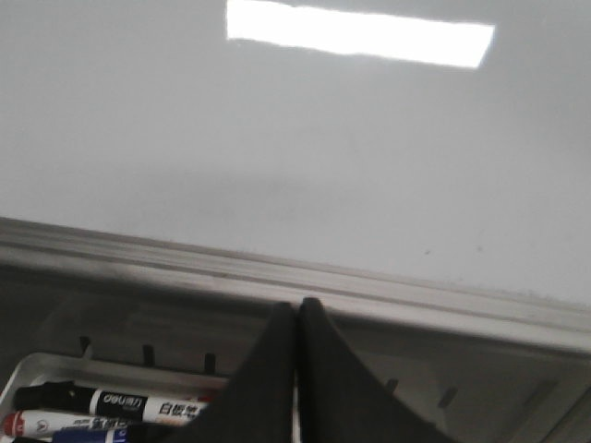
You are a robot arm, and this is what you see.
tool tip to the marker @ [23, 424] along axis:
11 cm
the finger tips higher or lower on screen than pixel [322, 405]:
Higher
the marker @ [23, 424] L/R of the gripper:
Left
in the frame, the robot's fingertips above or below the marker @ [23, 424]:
Above
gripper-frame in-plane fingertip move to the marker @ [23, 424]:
16 cm to the left and 14 cm down
